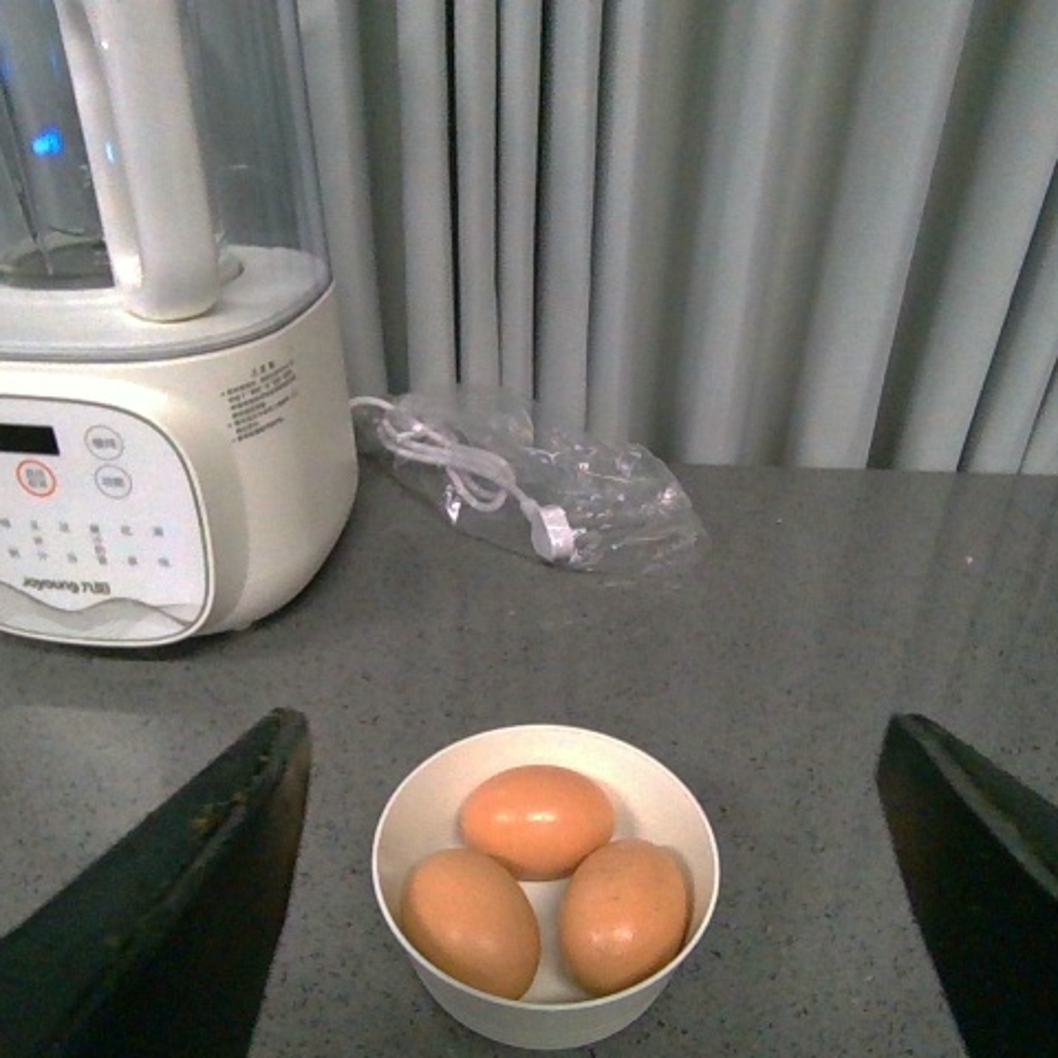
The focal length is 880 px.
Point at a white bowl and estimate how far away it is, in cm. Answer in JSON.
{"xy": [558, 1015], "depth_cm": 25.7}
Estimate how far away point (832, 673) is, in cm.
45.6
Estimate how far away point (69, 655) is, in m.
0.464
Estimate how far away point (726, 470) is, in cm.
66.9
